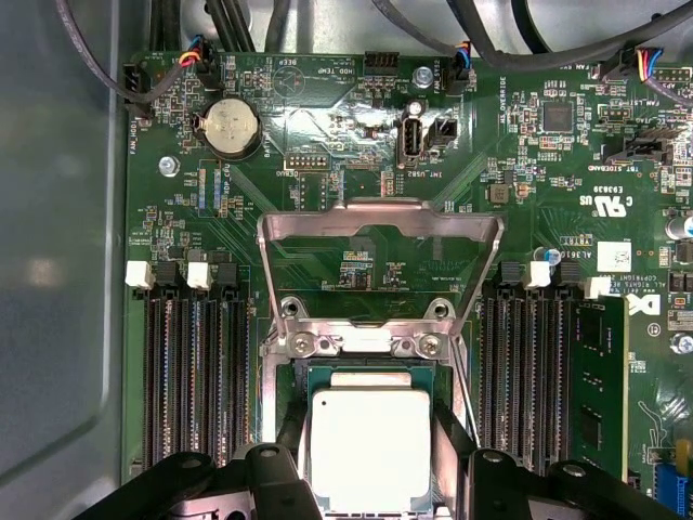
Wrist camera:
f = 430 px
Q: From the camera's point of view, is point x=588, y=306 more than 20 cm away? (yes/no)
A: no
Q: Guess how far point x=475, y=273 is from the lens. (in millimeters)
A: around 162 mm
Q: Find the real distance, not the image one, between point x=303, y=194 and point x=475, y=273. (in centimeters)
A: around 7.1 cm
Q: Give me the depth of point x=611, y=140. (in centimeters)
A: around 16.2 cm
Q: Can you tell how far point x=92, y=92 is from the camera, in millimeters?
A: around 140 mm
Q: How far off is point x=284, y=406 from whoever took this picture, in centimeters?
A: around 16.3 cm
